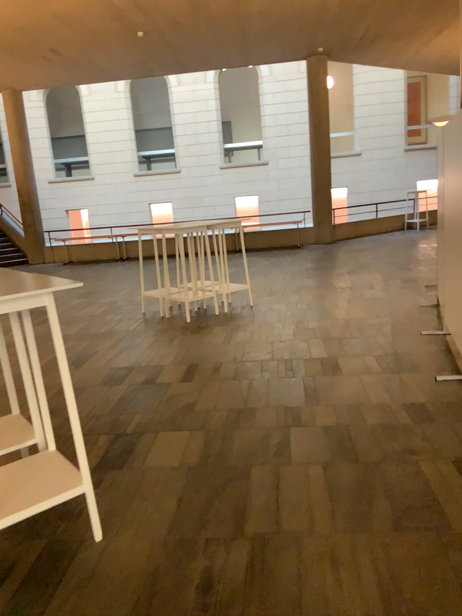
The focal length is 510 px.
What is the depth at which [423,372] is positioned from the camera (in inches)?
156

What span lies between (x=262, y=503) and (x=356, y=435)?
87cm

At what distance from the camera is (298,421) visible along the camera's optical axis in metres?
3.35

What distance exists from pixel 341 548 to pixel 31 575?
130 centimetres

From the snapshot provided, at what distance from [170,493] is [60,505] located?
0.57 meters

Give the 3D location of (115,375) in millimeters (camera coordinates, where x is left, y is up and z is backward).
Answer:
(1011, -655, -4512)

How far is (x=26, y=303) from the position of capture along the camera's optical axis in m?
2.03

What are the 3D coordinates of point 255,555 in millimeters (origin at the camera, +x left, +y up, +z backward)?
(-104, -1059, -2125)

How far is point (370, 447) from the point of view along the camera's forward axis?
9.62ft

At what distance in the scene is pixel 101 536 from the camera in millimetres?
2322

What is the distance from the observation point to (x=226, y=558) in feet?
6.97

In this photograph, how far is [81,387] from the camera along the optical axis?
428 centimetres

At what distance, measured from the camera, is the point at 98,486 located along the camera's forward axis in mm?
2742

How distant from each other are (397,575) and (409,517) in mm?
384

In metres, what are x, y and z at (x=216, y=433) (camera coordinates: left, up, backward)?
(0.09, -0.84, -3.27)

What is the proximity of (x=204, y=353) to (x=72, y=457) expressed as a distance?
91.0 inches

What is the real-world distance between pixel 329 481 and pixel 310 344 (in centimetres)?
240

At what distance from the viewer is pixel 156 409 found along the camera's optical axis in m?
3.73
